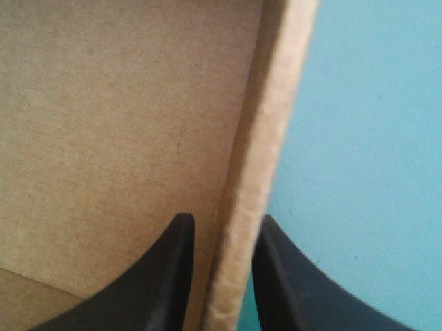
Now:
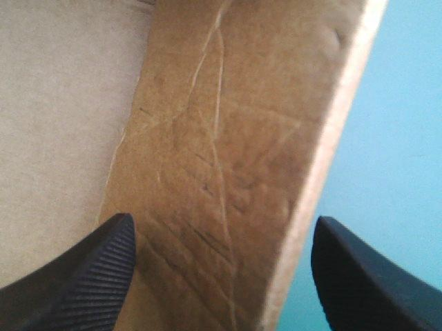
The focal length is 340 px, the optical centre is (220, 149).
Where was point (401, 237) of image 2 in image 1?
[352, 195]
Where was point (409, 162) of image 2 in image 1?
[350, 156]
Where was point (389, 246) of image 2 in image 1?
[346, 199]
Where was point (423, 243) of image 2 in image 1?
[364, 198]
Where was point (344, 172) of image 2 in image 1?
[319, 161]
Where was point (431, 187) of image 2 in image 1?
[364, 169]
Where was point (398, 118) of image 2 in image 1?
[342, 135]
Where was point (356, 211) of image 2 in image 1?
[326, 181]
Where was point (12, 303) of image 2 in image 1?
on the gripper
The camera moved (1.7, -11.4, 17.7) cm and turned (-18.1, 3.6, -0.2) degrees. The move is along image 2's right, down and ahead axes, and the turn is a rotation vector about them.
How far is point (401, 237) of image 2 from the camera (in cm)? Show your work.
Match in image 1: (352, 195)
Lens distortion: small
With the camera's turn undone = (352, 195) rotated by (18.1, -3.6, 0.2) degrees = (329, 87)
Shift in y = 87 - 237 = -150 px
Pixels from centre = 87 - 149 = -62 px
Depth = (focal length * move down - pixels from centre * move ahead) / shift = (340 * (-11.4) - (-62) * 17.7) / (-150) = (-3876 - (-1097.4)) / (-150) = -2778.6 / (-150) = 18.5 cm
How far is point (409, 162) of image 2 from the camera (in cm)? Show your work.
Match in image 1: (350, 156)
Lens distortion: small
With the camera's turn undone = (350, 156) rotated by (18.1, -3.6, 0.2) degrees = (331, 47)
Shift in y = 47 - 162 = -115 px
Pixels from centre = 47 - 149 = -102 px
Depth = (focal length * move down - pixels from centre * move ahead) / shift = (340 * (-11.4) - (-102) * 17.7) / (-115) = (-3876 - (-1805.4)) / (-115) = -2070.6 / (-115) = 18.0 cm
